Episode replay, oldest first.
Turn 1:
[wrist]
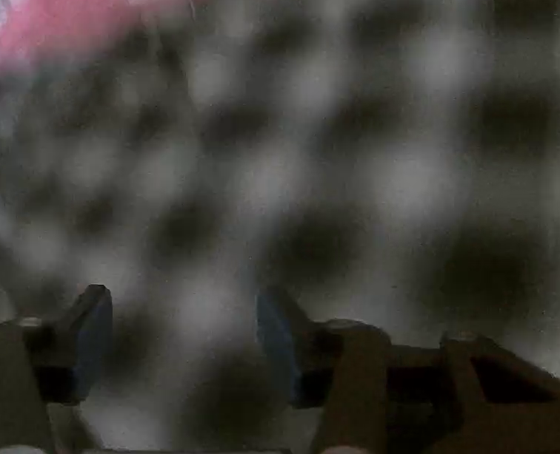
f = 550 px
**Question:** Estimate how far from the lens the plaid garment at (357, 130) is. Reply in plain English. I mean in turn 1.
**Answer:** Approximately 19.1 centimetres.

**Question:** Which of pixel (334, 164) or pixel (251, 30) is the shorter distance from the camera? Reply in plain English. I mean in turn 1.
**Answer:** Should be pixel (334, 164).

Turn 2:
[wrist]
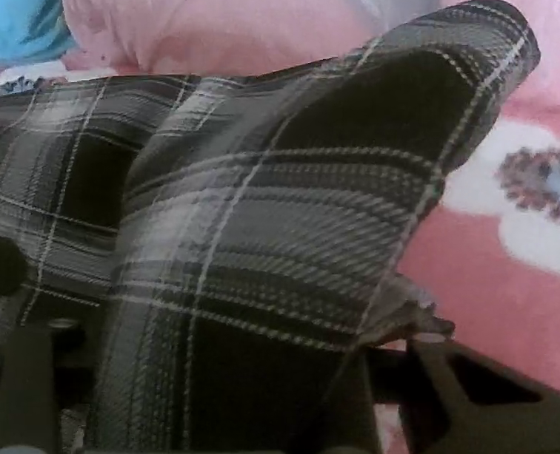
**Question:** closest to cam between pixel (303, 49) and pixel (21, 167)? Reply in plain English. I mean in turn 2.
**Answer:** Pixel (21, 167) is closest.

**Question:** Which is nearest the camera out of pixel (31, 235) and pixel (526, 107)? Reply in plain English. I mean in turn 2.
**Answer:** That would be pixel (31, 235).

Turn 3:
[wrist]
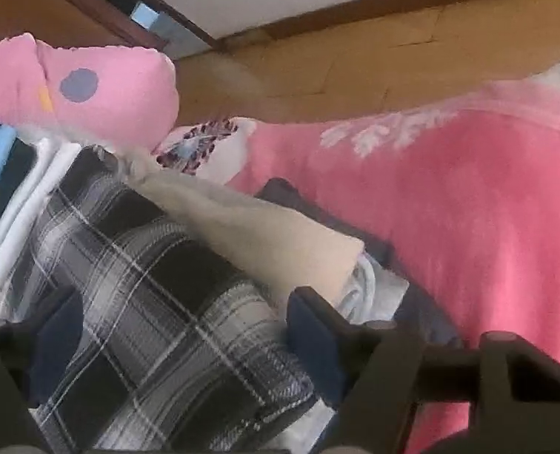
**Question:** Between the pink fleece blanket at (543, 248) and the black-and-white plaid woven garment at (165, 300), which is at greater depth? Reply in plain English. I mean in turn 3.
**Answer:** The pink fleece blanket, by depth.

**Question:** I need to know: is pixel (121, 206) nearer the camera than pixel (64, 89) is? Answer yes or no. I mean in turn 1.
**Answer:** yes

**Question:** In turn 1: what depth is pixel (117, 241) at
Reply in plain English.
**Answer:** Roughly 22.5 centimetres.

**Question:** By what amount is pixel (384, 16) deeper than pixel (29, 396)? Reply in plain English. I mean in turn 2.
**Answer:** It's 48.9 centimetres deeper.

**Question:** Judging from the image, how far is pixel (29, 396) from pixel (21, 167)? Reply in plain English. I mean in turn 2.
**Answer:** About 9.3 centimetres apart.

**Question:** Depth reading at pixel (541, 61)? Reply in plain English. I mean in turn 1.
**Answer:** Close to 16.3 centimetres.

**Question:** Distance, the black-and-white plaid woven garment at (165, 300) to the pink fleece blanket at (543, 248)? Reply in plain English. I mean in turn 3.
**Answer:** Looks like 17.7 centimetres.

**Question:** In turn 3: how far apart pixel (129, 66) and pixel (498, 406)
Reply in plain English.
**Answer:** Around 64.7 centimetres.

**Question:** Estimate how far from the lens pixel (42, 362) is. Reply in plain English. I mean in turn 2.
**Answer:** It's roughly 8.0 centimetres from the lens.

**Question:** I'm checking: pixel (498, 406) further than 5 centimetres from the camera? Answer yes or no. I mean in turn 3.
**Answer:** yes

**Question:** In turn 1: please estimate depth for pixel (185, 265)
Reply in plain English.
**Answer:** Somewhere near 19.9 centimetres.

